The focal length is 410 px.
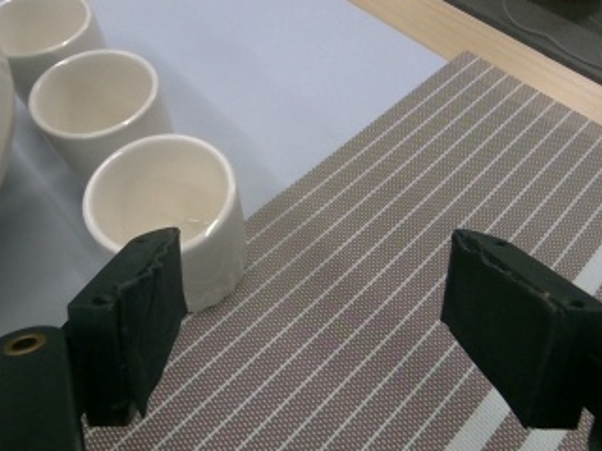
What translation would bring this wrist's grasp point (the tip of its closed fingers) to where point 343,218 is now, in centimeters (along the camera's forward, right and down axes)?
(13.1, 2.3, -1.0)

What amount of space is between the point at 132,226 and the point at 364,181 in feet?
0.459

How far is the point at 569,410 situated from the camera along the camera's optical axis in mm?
73

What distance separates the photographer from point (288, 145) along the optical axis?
0.270 metres

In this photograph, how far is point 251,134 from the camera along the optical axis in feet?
0.896

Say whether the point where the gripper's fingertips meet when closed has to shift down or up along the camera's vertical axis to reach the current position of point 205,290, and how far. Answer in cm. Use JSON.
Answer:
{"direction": "down", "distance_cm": 2.4}

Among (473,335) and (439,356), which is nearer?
(473,335)

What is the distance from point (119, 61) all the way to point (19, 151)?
109mm

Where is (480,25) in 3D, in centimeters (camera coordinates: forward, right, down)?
(38.1, 16.3, -18.3)

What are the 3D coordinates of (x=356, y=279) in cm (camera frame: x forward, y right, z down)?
(22.5, 3.0, 2.9)

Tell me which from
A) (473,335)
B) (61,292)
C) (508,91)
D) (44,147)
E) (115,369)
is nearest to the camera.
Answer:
(115,369)

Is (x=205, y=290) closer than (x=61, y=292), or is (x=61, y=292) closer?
(x=205, y=290)

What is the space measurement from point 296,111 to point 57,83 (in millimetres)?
148

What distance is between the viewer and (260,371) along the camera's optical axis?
0.199 meters

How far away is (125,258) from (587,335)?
0.083 m

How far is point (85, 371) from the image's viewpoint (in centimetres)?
6.6

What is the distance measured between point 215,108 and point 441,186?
0.160 meters

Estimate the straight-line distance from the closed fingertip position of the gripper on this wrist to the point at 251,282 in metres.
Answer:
0.115

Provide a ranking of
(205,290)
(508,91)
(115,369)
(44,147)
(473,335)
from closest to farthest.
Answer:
1. (115,369)
2. (473,335)
3. (205,290)
4. (44,147)
5. (508,91)

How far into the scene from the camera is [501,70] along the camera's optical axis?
0.316m

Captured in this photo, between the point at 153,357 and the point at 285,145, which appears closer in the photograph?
the point at 153,357

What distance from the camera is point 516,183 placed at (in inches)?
10.36

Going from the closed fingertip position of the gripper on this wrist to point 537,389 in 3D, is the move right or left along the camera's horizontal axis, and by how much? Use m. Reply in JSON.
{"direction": "right", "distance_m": 0.039}

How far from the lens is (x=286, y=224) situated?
0.240 metres

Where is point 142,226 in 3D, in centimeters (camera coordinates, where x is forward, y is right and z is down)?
(20.2, -8.0, 0.0)

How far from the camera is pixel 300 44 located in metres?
0.322
